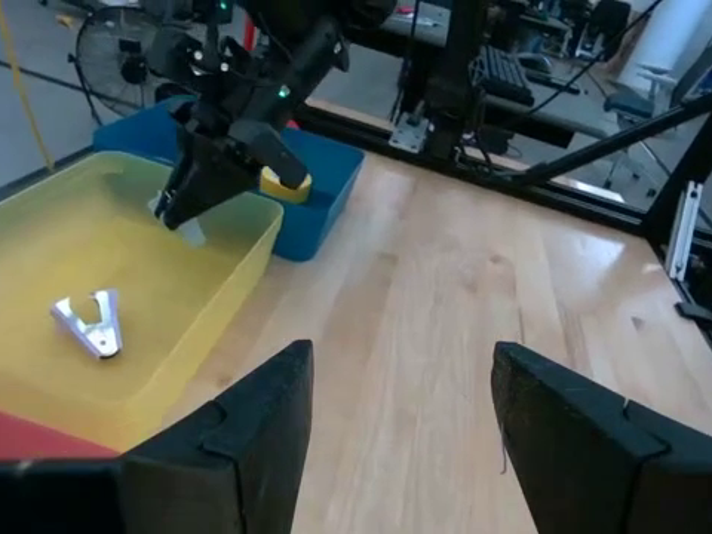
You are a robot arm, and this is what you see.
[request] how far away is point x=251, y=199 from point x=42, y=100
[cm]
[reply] ~285.2 cm
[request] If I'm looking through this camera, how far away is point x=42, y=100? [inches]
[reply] ~103.5 in
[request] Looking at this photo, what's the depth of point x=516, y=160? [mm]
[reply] ~859 mm
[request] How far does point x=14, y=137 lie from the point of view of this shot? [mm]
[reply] ~2243 mm
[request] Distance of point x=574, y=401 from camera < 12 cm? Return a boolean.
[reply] true
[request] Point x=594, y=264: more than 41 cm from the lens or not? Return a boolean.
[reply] true
